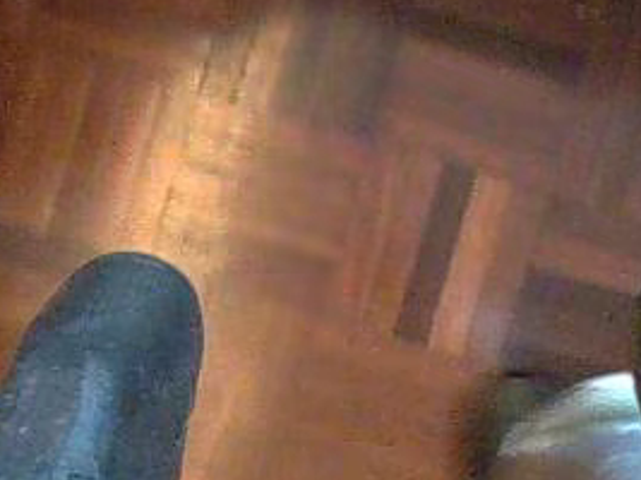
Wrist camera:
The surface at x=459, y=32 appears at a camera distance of 26 inches.
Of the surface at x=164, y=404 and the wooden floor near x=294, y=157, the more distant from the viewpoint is the wooden floor near x=294, y=157.
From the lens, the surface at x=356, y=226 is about 26 inches away.
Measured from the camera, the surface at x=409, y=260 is 26 inches away.
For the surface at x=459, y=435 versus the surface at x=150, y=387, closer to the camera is the surface at x=150, y=387.
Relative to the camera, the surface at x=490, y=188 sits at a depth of 26 inches.
